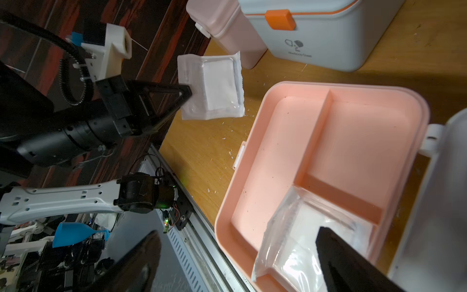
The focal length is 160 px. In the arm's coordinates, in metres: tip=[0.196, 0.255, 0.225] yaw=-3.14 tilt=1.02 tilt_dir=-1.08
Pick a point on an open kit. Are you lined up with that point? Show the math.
Open kit: pixel (278, 164)
Spot straight below the gripper: (300, 228)
Gap right in the image ≈ -0.020 m
Gap up in the image ≈ 0.072 m
Image right, in the arm's axes = (cos(yaw), sin(yaw)) = (cos(-3.14), sin(-3.14)) = (-1.000, -0.002)
Image up, in the arm's axes = (-sin(yaw), cos(yaw)) = (0.002, -1.000)
Move = gap right · image right + gap up · image up = -0.020 · (-1.000, -0.002) + 0.072 · (0.002, -1.000) = (0.020, -0.072) m
New position = tip + move = (0.196, 0.255) + (0.020, -0.072) = (0.216, 0.183) m
Length of the move = √(0.020² + (-0.072)²) = 0.075 m
Lined up (within 0.02 m)? 0.075 ≥ 0.02, so no
